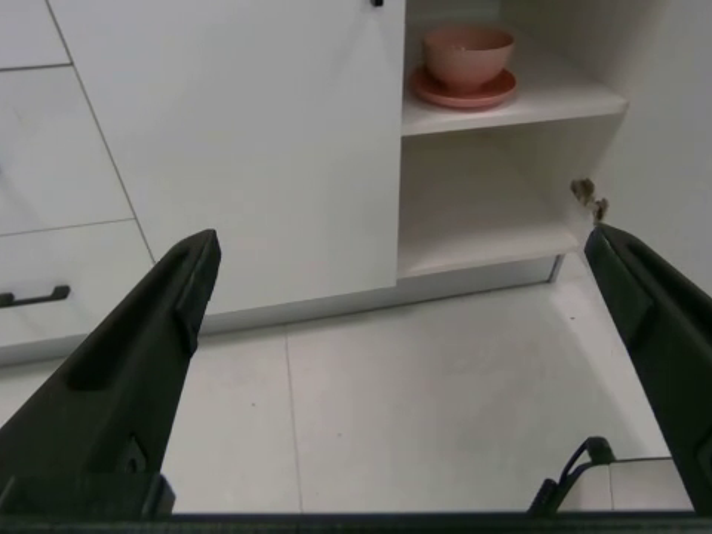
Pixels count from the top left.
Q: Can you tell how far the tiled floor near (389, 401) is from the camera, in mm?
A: I'd estimate 822 millimeters.
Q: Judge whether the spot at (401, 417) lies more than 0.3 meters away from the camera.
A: yes
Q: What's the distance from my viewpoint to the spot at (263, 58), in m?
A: About 0.587 meters.
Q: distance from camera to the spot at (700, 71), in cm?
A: It's about 62.7 centimeters away.
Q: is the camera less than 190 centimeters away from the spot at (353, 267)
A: yes
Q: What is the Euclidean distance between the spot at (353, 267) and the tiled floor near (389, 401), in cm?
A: They're about 23.4 centimeters apart.
